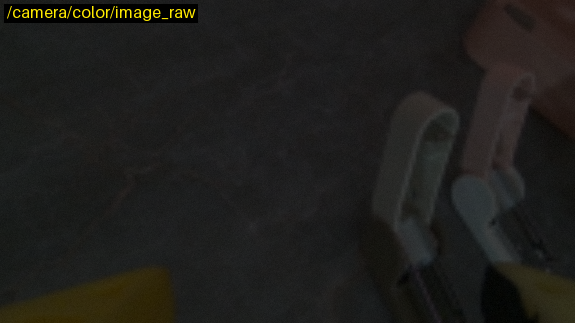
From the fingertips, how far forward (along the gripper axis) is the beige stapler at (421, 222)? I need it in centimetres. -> 9.0 cm
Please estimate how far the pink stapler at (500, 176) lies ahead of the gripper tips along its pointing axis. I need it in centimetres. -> 12.7 cm
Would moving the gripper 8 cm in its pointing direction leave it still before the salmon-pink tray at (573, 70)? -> yes
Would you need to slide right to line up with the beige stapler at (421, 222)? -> yes
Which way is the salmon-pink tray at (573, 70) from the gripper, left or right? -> right
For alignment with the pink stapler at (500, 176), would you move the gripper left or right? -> right
